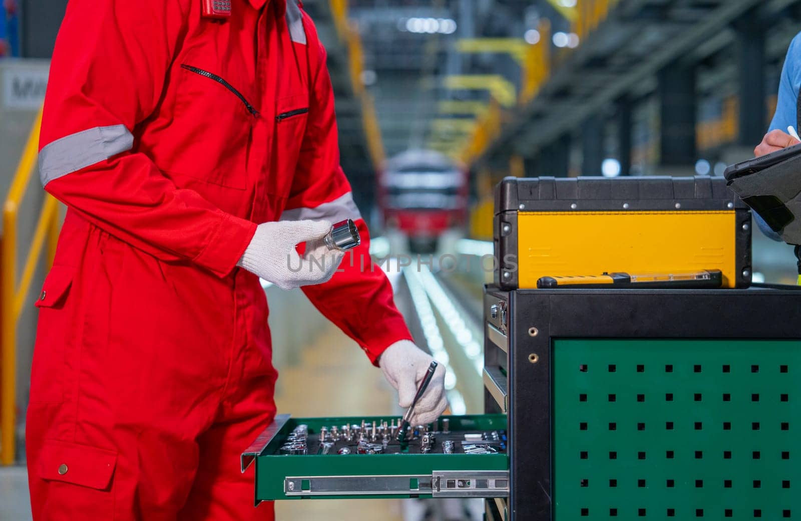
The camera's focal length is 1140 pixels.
[request] How far does the white knitted glove at (285, 256) lie from the point of view of this shot, in meters? Digits only.
[reply] 1.61
[request] Find the depth of the yellow tool box. I need it in meters. Digits only.
[reply] 1.64
[request] Give me the range from the camera to the black tool box lid. I need it in meters. Digits only.
[reply] 1.64
[request] Report the point-to-point distance between the point at (544, 372) and the black tool box lid at (615, 195). I need it in meters. Digits only.
[reply] 0.30
[request] How far away from the viewer does the point at (187, 108) sit, in meters? Digits only.
[reply] 1.62
[request] Looking at this photo, what's the depth of the point at (294, 32), in meters? Digits only.
[reply] 1.80
[request] How far off is the point at (255, 28) from whoever took this picture, in meters? Digits only.
[reply] 1.71
